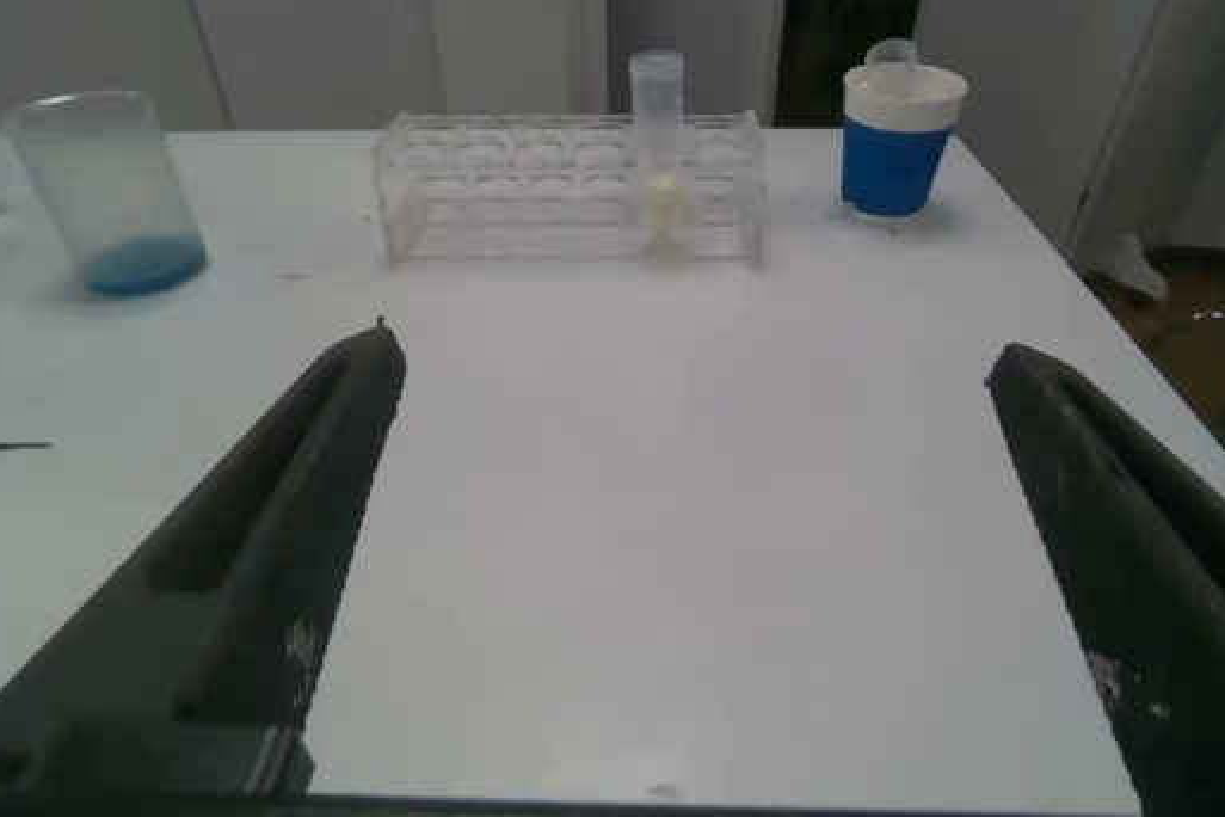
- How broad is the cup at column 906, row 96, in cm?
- 6.8 cm.
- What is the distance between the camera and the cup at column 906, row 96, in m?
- 0.503 m.
